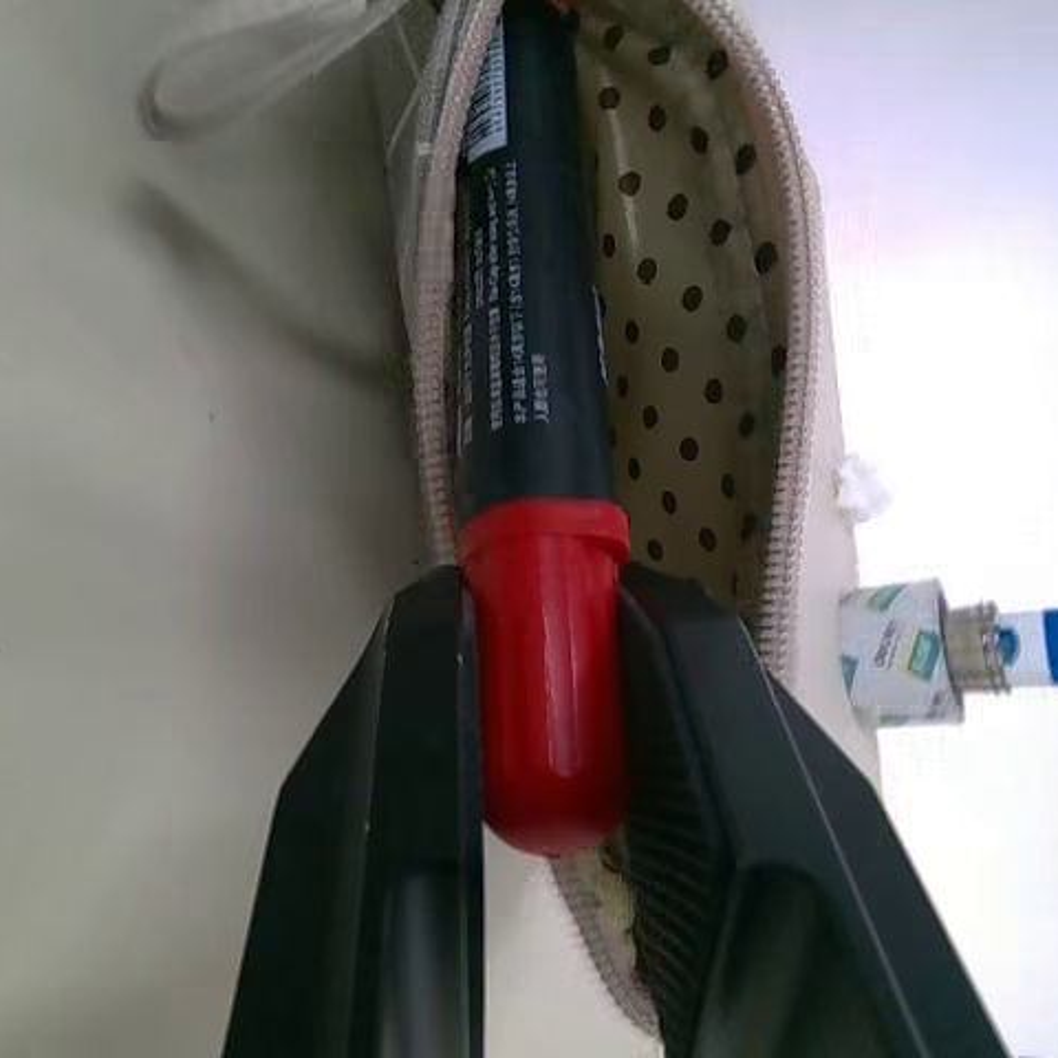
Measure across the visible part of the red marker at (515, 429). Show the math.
Real size ≈ 1.8 cm
Opposite edges: (459, 431), (609, 426)
Apparent size = √((609 - 459)² + (431 - 426)²) = 150 px
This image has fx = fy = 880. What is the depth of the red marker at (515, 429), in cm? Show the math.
Distance = focal length · real size / apparent size = 880 · 1.8 / 150 = 10.6 cm
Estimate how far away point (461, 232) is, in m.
0.121
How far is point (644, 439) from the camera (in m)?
0.132
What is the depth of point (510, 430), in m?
0.102
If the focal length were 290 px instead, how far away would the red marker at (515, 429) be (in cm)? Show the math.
Distance = focal length · real size / apparent size = 290 · 1.8 / 150 = 3.5 cm
